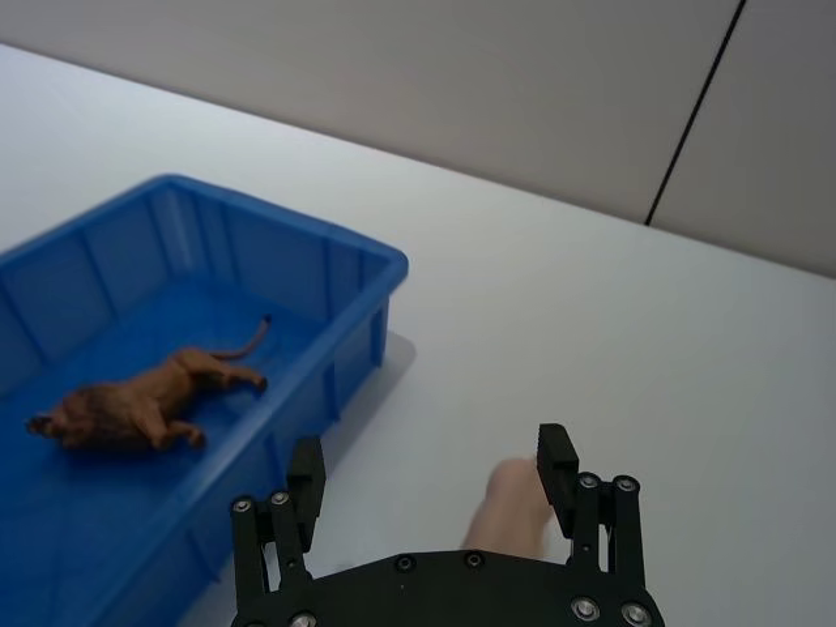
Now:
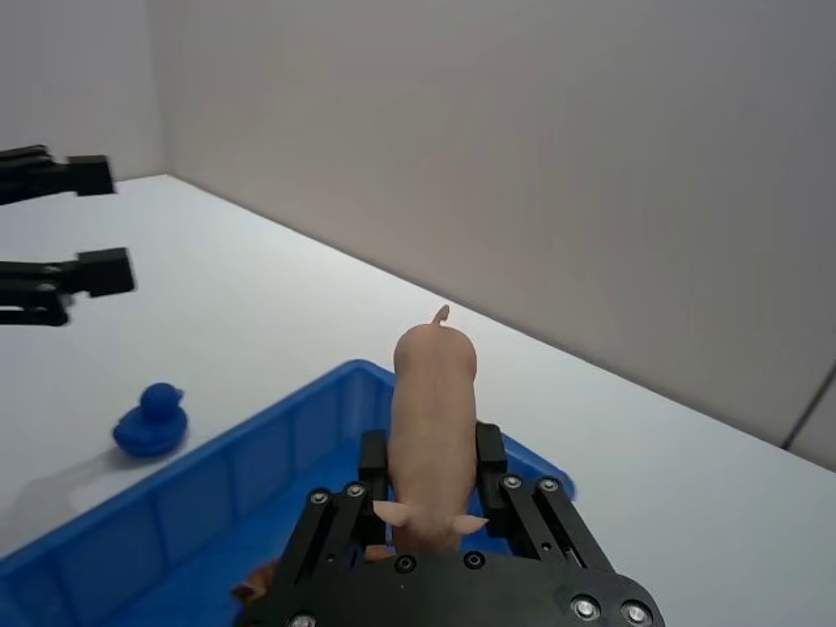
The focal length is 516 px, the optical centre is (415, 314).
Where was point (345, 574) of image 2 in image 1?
on the gripper
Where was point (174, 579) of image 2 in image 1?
out of view
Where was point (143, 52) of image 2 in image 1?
out of view
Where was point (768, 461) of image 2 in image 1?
[630, 237]
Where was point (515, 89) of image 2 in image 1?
out of view
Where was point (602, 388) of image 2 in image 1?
[470, 193]
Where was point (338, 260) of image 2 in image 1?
[176, 102]
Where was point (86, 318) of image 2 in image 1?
out of view
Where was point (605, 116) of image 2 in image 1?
out of view
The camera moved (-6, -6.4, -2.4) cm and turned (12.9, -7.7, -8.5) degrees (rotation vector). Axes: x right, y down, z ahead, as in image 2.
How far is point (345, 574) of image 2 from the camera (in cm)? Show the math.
Match in image 1: it moves with the camera, so can't triangulate
Depth ~ 11.0 cm
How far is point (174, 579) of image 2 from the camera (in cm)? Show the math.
Match in image 1: out of view, so can't triangulate
Depth ~ 28.9 cm
